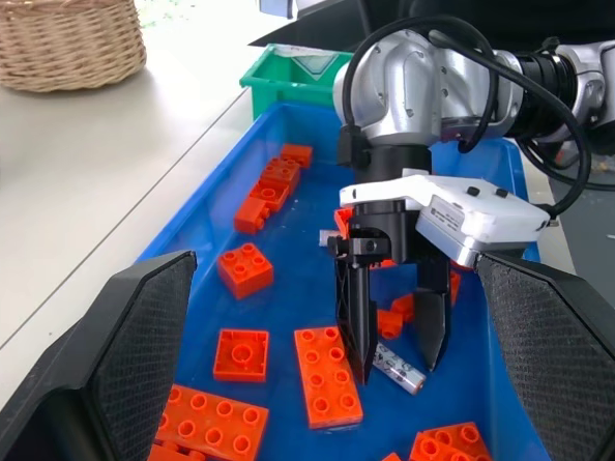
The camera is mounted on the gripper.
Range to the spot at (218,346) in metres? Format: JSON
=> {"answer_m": 0.245}
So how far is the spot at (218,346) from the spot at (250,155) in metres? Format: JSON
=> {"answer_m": 0.169}
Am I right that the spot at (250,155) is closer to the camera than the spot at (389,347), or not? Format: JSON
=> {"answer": false}
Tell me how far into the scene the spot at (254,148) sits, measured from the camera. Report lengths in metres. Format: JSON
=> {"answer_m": 0.354}
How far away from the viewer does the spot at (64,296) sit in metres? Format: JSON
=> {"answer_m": 0.290}
